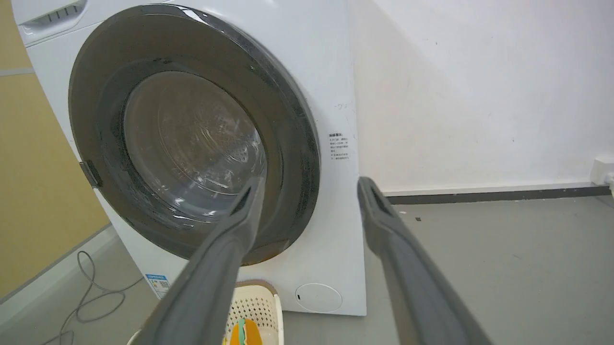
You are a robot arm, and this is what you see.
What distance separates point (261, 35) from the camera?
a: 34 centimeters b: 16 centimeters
a
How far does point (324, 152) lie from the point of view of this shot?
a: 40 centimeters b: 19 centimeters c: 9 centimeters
a
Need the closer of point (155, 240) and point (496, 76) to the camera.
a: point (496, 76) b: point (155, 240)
b
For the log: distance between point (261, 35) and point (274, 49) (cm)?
3 centimeters
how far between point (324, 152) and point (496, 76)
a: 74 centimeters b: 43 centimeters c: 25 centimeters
a
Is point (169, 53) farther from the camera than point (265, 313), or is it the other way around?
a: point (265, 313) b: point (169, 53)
a
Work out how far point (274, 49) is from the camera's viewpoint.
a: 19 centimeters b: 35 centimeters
b
